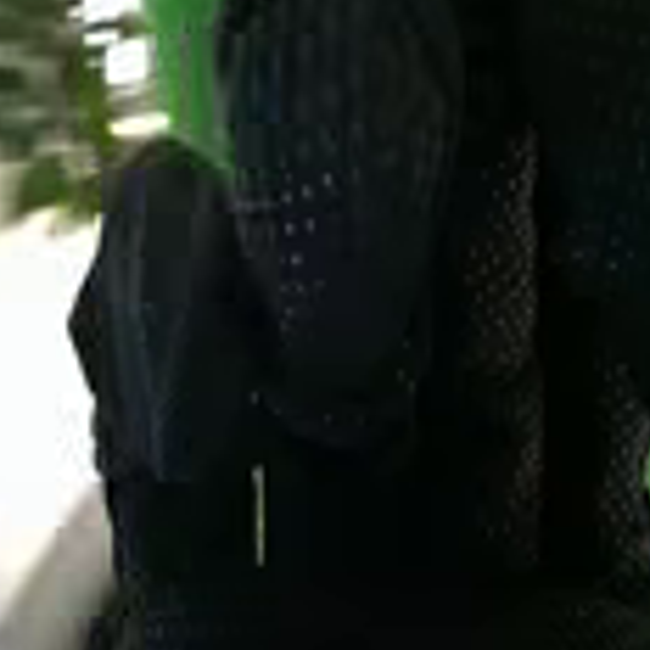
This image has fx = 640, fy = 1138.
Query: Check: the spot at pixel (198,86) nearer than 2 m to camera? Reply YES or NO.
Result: YES
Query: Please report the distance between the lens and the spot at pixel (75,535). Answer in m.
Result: 3.25
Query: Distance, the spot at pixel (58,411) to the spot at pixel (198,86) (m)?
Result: 2.29
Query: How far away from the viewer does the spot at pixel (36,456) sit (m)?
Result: 3.11
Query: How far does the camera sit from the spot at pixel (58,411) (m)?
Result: 3.23
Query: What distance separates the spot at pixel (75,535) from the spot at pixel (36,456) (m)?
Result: 0.30
